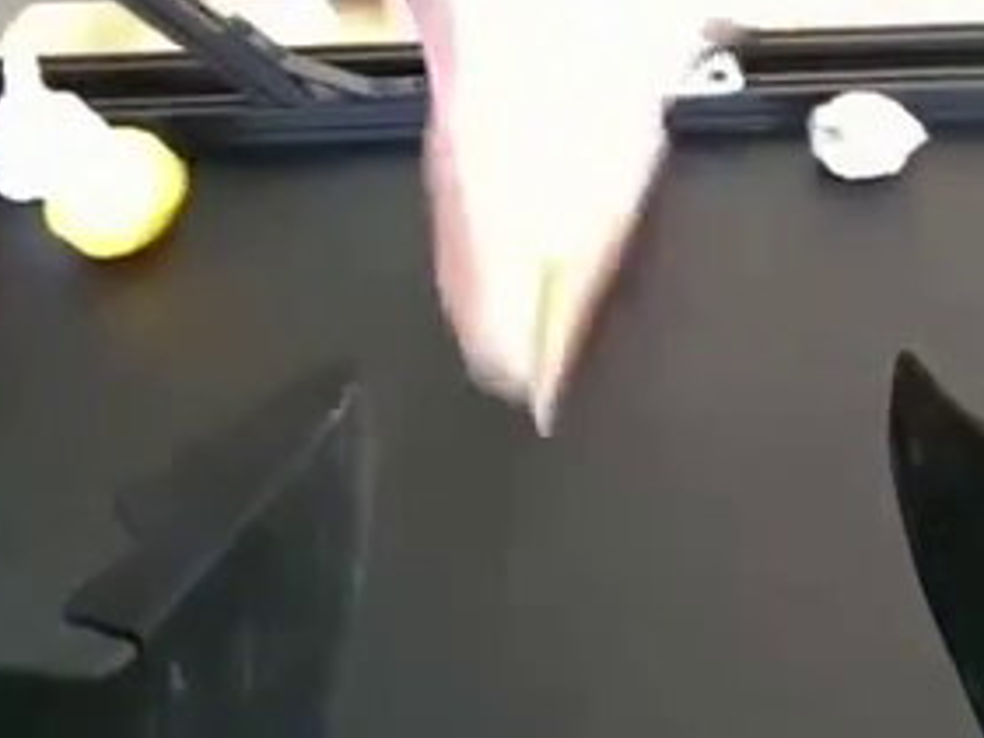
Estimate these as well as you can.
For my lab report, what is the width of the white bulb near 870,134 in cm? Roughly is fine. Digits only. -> 4
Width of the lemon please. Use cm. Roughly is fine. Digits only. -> 6
